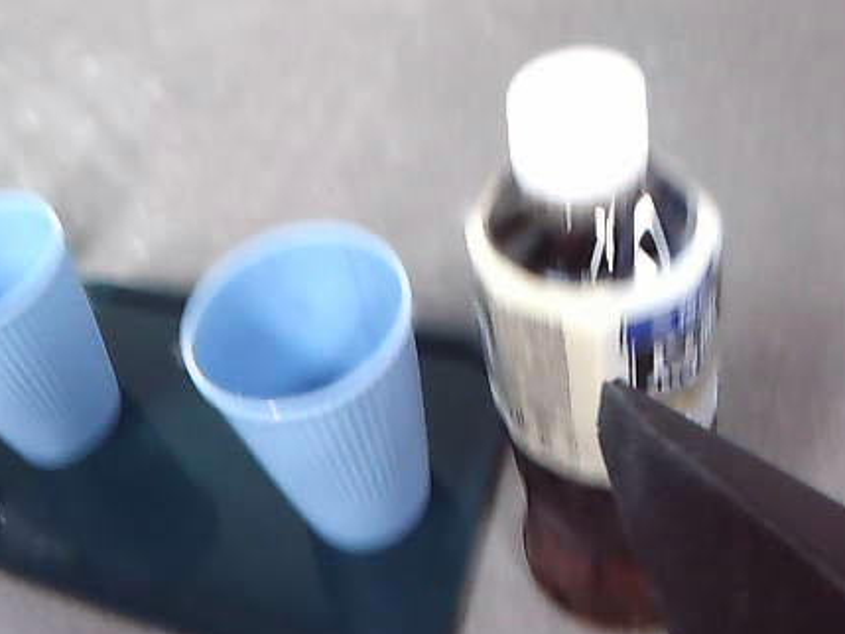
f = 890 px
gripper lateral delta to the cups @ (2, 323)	0.11m to the left
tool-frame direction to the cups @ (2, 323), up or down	down
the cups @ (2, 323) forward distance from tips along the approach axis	0.21m
